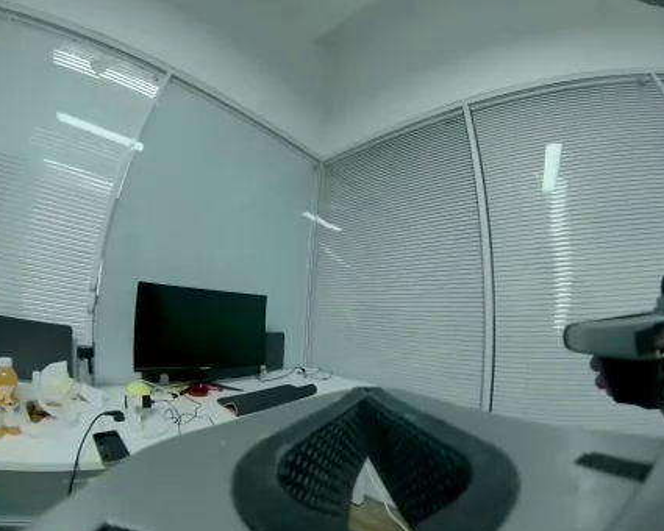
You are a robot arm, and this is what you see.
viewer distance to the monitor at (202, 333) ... 1.01 metres.
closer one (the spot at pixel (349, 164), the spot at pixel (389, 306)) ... The spot at pixel (389, 306).
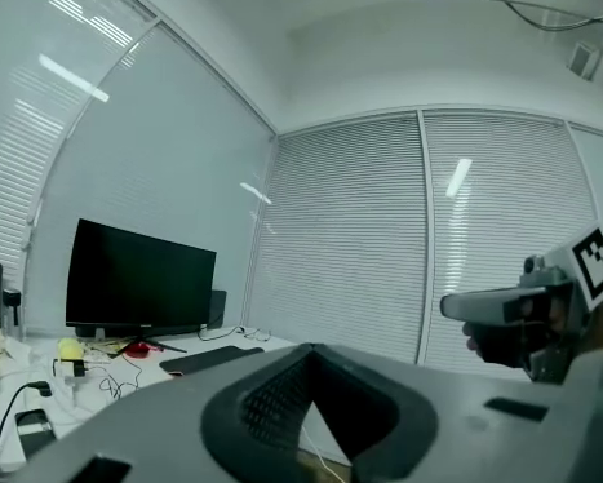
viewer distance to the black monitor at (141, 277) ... 0.64 metres.
